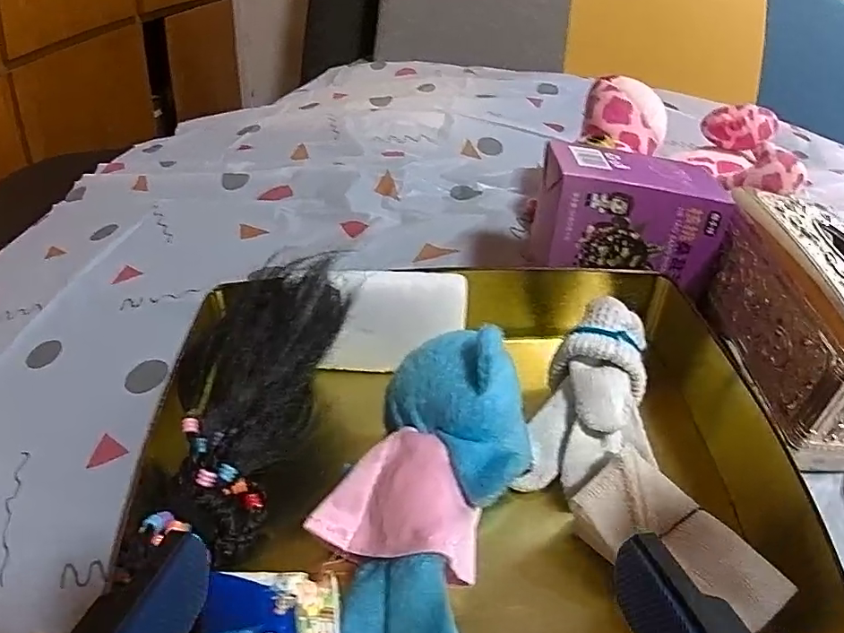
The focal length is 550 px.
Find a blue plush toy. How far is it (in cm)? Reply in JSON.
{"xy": [460, 419], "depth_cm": 21.9}
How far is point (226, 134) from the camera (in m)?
0.638
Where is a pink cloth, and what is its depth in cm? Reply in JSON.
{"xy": [398, 508], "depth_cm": 20.8}
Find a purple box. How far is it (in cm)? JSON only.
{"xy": [630, 212], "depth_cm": 30.3}
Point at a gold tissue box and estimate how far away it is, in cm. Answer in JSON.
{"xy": [827, 329], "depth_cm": 22.3}
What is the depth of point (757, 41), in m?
0.731
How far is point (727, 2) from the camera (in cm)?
71.7
